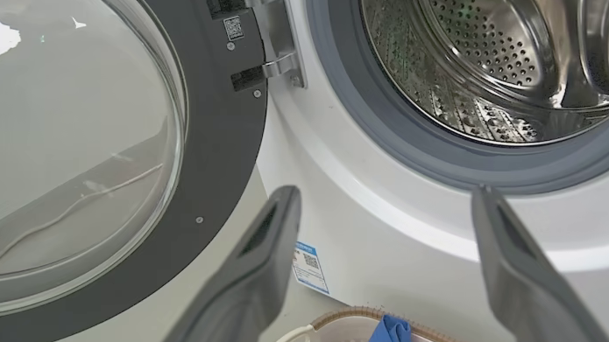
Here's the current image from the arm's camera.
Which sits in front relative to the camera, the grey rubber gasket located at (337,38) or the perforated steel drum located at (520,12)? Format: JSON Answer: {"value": "grey rubber gasket"}
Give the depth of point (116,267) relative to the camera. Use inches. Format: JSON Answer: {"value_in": 18.7}
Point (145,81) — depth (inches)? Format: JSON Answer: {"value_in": 16.4}
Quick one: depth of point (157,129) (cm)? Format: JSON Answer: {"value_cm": 44.1}
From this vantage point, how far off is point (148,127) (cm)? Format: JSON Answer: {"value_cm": 43.7}
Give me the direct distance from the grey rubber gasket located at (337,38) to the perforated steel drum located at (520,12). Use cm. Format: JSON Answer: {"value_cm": 38.5}
